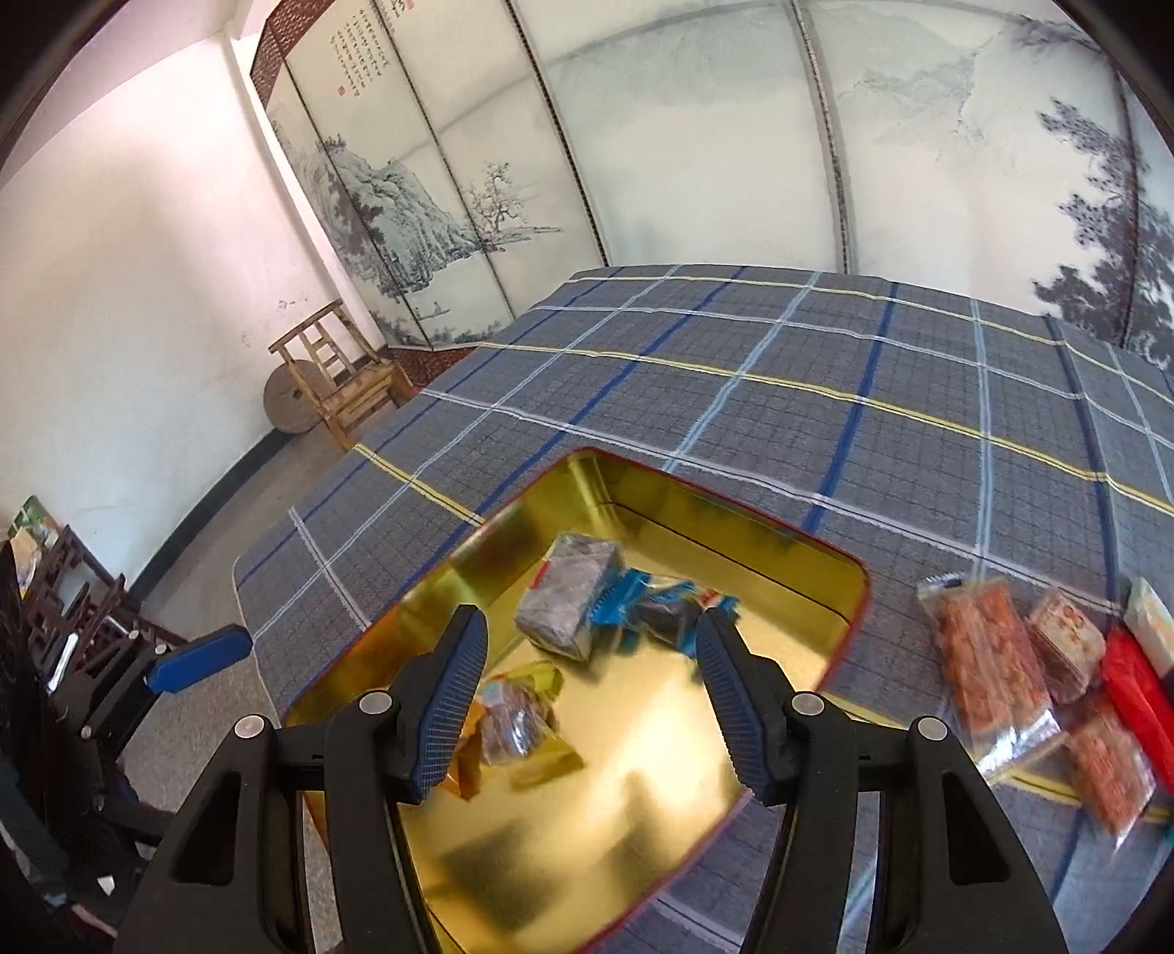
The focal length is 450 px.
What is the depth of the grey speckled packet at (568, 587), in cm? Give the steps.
True size ≈ 6.1 cm
Edges: (546, 649), (587, 536)
Size in the image = √((587 − 546)² + (649 − 536)²) = 120 px
Depth = focal length × true size ÷ size in the image = 450 × 6.1 ÷ 120 = 22.9 cm
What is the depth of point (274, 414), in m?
2.325
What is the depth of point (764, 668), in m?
0.088
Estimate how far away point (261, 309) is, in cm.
211.4
